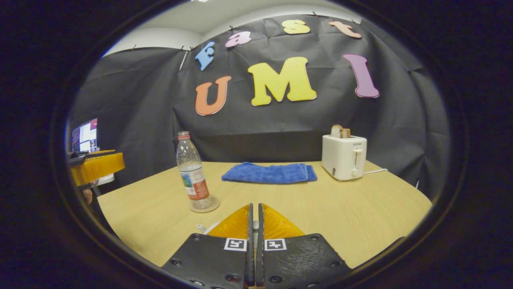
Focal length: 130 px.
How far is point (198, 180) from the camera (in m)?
0.299
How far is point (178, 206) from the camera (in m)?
0.325
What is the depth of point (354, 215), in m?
0.207
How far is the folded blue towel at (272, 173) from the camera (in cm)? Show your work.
True span: about 37.6 cm
Edges: (226, 172), (316, 174)
Span in pixels = sqrt((316 - 226)^2 + (174 - 172)^2) = 90 px
Depth = focal length * true span / span in pixels = 130 * 37.6 / 90 = 54.3 cm
